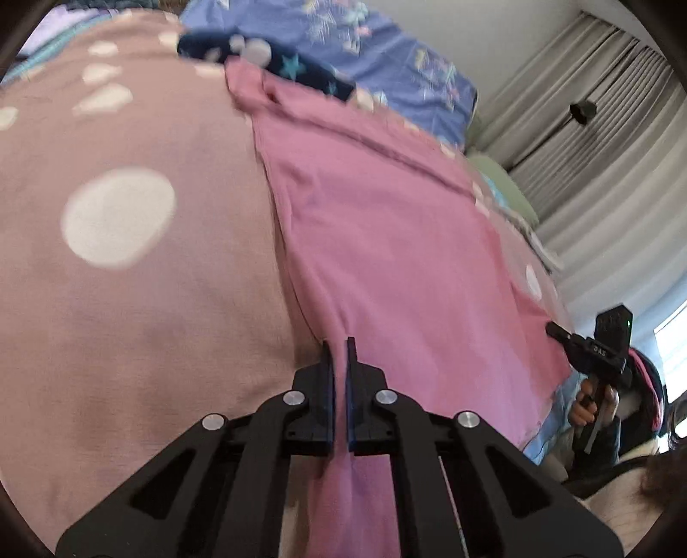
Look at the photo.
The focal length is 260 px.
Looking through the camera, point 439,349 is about 17.5 cm away.
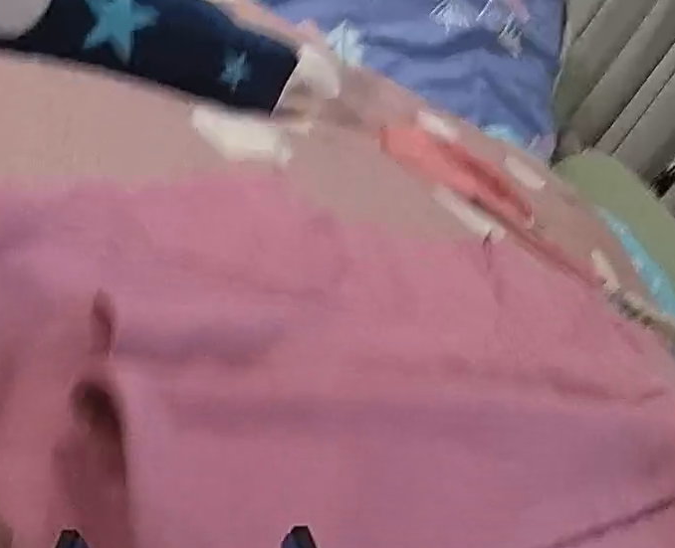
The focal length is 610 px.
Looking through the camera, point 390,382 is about 22.8 cm away.
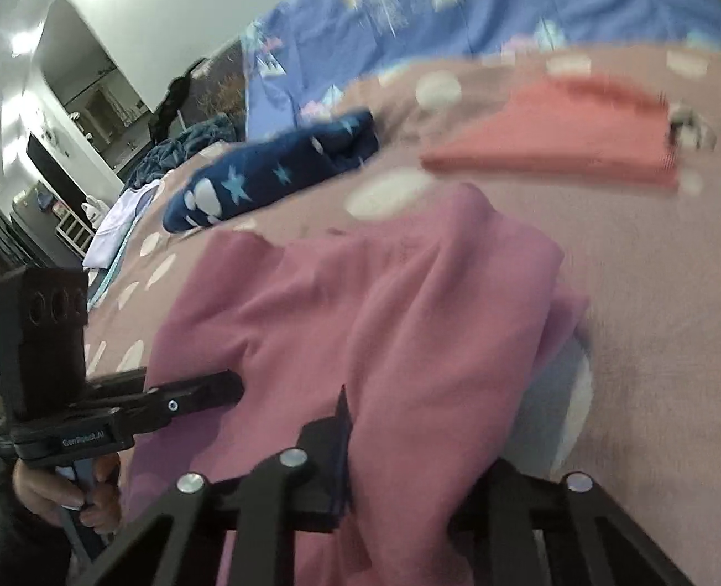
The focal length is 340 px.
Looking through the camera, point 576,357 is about 10.2 cm away.
